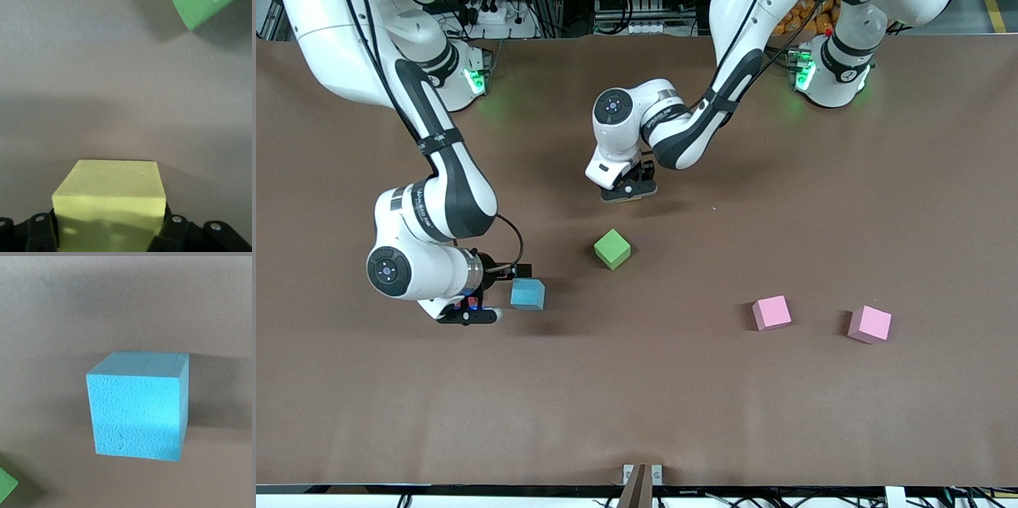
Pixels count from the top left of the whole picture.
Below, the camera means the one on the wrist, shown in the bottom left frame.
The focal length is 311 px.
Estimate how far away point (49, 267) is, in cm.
22.5
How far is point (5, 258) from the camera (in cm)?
22.8
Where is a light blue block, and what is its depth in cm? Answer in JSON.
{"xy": [140, 406], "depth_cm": 18.9}
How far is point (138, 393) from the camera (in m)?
0.19
